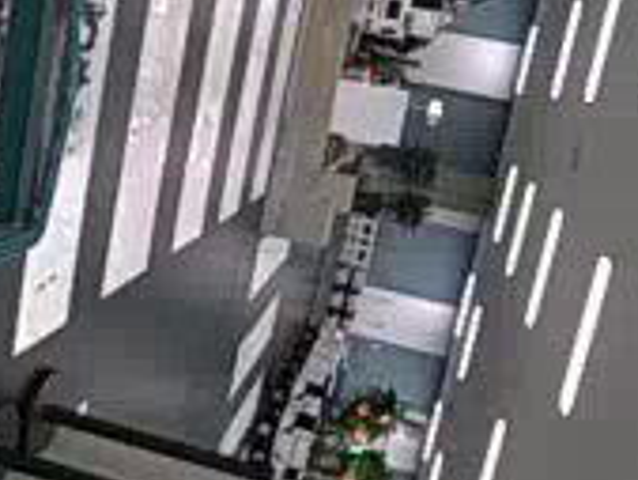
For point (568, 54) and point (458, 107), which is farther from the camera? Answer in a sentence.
Point (458, 107) is further away.
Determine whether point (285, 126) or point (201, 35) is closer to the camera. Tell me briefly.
point (201, 35)
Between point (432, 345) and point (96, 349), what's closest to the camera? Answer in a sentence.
Point (96, 349) is closer to the camera.
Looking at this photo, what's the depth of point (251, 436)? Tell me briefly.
8.91 meters from the camera.
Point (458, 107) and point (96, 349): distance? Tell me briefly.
Approximately 11.75 meters.
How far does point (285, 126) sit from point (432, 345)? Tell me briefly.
Just about 9.23 meters.
